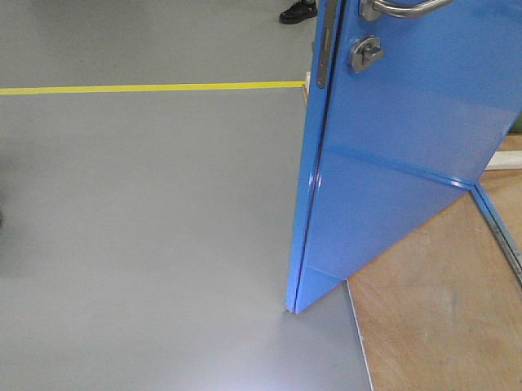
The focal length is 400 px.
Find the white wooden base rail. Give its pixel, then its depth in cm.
(501, 160), 169.4 cm
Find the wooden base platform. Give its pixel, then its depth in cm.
(440, 310), 132.0 cm
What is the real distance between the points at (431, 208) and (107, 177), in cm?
135.0
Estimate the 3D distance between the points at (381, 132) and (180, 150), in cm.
118.6
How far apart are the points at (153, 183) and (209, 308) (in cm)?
63.4
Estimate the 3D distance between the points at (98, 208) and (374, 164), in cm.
119.5
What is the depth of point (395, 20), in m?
0.632
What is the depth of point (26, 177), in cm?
175.6
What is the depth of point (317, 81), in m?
0.653
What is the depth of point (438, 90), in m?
0.882
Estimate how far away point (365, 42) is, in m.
0.608
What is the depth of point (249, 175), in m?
1.736
